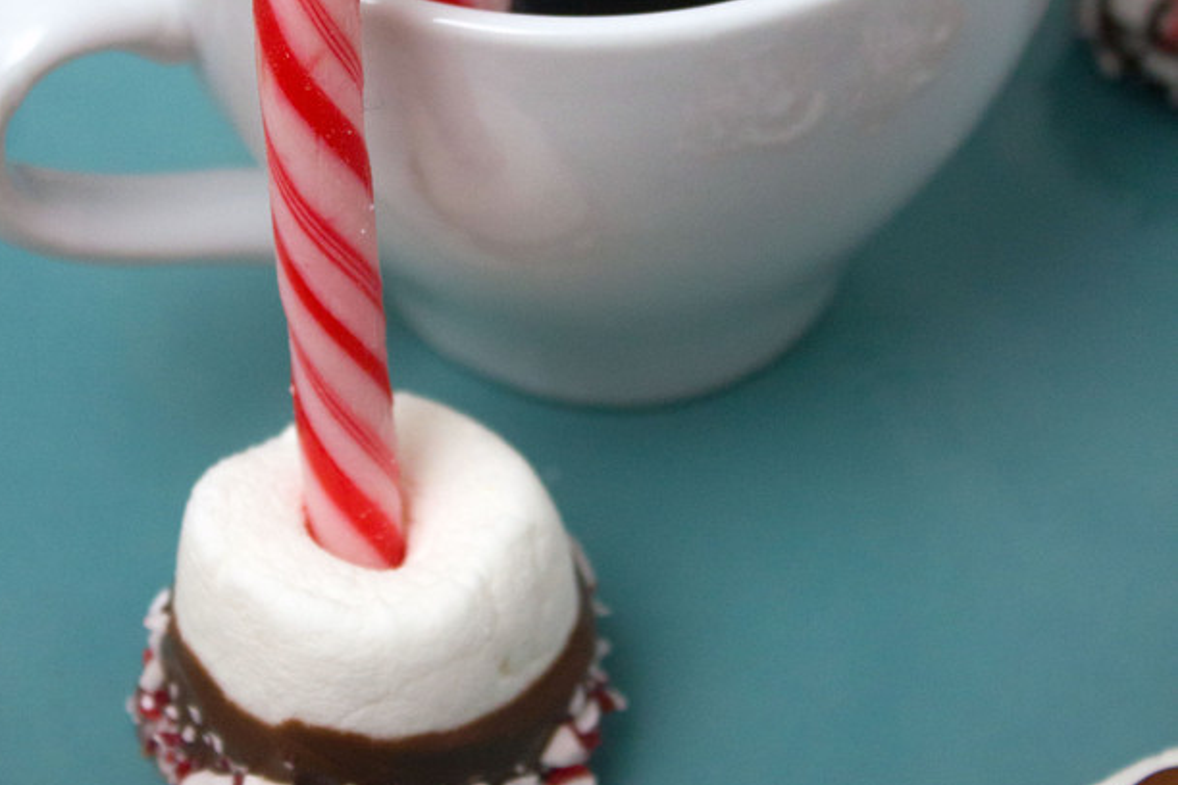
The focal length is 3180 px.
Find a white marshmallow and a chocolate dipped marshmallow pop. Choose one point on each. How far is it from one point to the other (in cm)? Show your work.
White marshmallow: pixel (368, 614), depth ~ 23.9 cm
Chocolate dipped marshmallow pop: pixel (370, 510), depth ~ 24.3 cm
Gap across the image ~ 0.7 cm
Depth gap = 24.3 - 23.9 = 0.4 cm
Distance = sqrt(gap across the image**2 + depth gap**2) = sqrt(0.7**2 + 0.4**2) = 0.8 cm
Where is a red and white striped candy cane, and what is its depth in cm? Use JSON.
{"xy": [332, 81], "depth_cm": 22.9}
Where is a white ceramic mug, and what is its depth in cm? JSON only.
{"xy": [537, 112], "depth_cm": 23.4}
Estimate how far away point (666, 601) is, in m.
0.263
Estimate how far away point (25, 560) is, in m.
0.266
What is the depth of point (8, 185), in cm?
25.3
